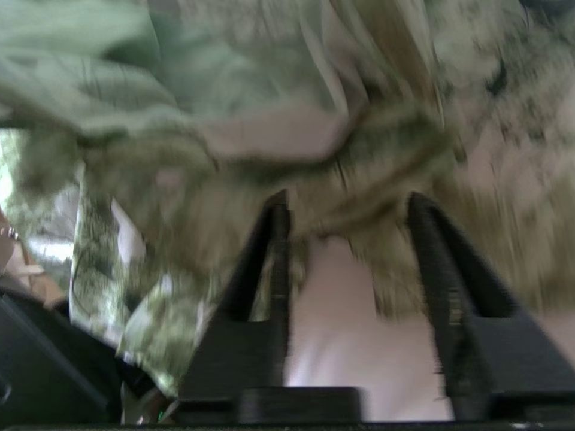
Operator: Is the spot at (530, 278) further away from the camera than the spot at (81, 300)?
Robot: no
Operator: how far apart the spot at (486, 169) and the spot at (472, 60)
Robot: roughly 6.1 centimetres
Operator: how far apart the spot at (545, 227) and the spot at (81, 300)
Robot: Best guess: 34.7 centimetres.
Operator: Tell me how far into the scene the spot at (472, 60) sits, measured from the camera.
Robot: The spot at (472, 60) sits about 20.2 centimetres away.
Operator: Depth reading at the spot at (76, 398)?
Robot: The depth is 36.6 centimetres.
